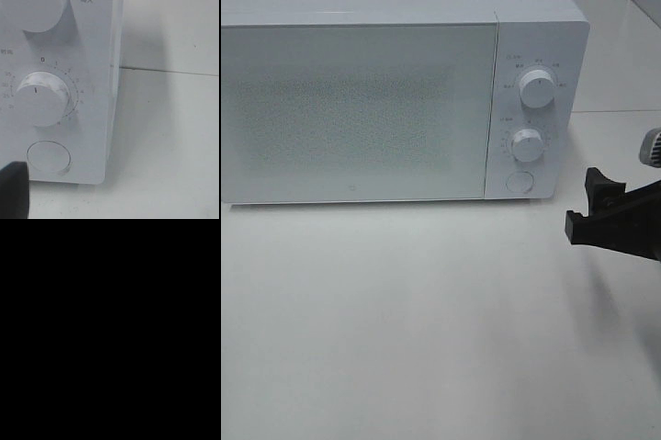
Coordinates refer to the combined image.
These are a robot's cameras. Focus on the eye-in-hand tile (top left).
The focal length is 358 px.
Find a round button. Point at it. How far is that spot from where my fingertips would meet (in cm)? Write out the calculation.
Where the fingertips would meet: at (137, 188), depth ≈ 12.0 cm
Round button: at (49, 158), depth ≈ 29.9 cm
Ahead = object depth - fingertip depth = 29.9 - 12.0 = 17.9 cm
Right of the fingertips ≈ -7.3 cm
Down from the fingertips ≈ 2.1 cm
Distance = sqrt(ahead^2 + right^2 + down^2) = sqrt(17.9^2 + (-7.3)^2 + 2.1^2) = 19.4 cm
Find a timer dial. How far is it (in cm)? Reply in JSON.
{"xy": [39, 96], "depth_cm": 24.8}
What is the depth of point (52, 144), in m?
0.29
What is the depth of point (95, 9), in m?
0.23
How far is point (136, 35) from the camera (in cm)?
63.3
